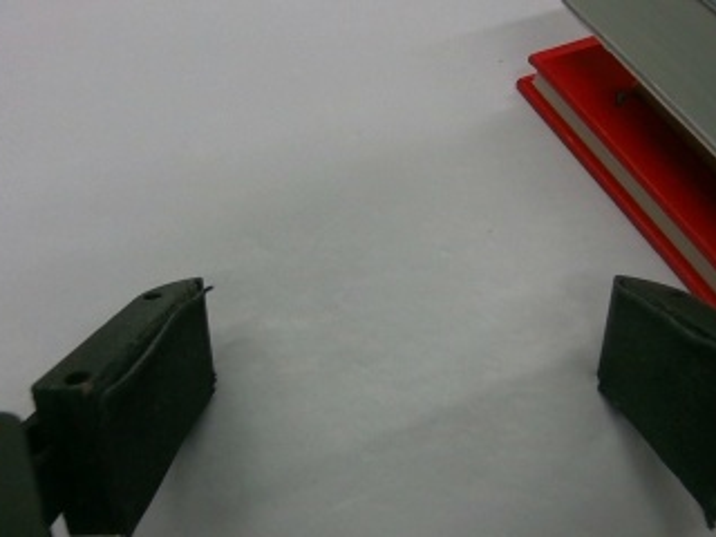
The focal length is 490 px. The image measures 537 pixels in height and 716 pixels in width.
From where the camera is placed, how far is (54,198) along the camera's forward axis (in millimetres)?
121

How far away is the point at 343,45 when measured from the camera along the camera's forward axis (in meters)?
0.15

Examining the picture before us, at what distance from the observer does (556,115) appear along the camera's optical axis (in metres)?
0.13

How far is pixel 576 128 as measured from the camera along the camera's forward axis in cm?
12.5

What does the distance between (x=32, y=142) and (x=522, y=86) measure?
0.14m

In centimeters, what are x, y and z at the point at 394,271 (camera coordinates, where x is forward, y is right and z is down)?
(11.1, 0.9, 0.1)

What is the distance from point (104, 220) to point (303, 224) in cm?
4.8

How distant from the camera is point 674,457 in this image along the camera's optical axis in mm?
70

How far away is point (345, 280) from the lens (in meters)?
0.11

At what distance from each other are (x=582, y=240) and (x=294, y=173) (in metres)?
0.07

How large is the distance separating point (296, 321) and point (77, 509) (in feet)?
0.18

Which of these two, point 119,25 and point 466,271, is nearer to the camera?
point 466,271

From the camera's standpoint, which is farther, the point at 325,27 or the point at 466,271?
the point at 325,27

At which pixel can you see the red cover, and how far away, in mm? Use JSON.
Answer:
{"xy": [667, 191], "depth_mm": 108}

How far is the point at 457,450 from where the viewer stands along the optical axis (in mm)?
93

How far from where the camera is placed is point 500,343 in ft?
0.34

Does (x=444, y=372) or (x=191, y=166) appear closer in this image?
(x=444, y=372)

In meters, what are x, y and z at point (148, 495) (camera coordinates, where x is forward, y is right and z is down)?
(0.066, -0.028, 0.031)
